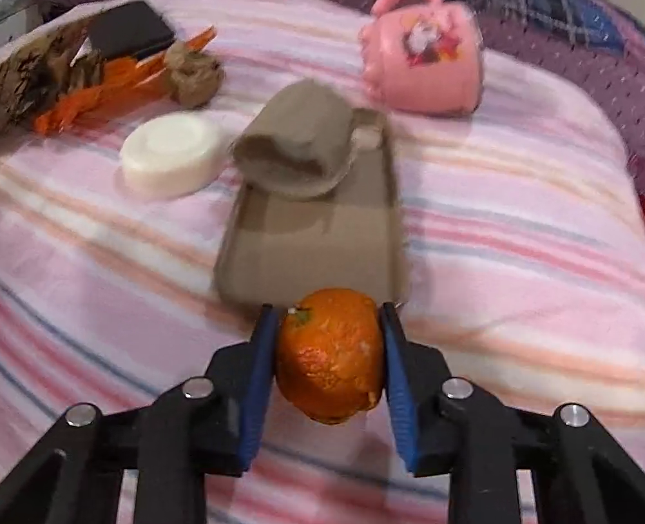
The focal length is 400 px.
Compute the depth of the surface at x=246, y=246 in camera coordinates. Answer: 16.9 centimeters
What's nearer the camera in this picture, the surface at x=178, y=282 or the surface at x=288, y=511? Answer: the surface at x=288, y=511
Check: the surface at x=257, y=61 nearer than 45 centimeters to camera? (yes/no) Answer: yes
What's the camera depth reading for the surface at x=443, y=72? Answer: 21.0 centimeters
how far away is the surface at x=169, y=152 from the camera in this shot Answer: 18.8 centimeters
